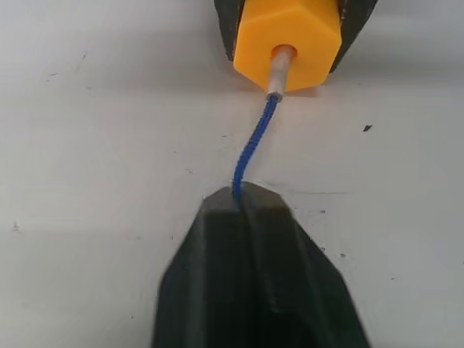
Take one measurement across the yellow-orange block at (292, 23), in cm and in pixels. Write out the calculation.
Real size ≈ 2.7 cm
Opposite edges: (242, 11), (340, 35)
Apparent size = √((340 - 242)² + (35 - 11)²) = 101 px
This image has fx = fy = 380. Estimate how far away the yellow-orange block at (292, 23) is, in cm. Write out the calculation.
Depth = focal length × real size / apparent size = 380 × 2.7 / 101 = 10.2 cm
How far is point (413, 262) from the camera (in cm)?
9.1
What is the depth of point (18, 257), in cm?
9.9
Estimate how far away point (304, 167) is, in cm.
10.7
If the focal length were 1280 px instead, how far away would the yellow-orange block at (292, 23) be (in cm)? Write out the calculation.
Depth = focal length × real size / apparent size = 1280 × 2.7 / 101 = 34.2 cm
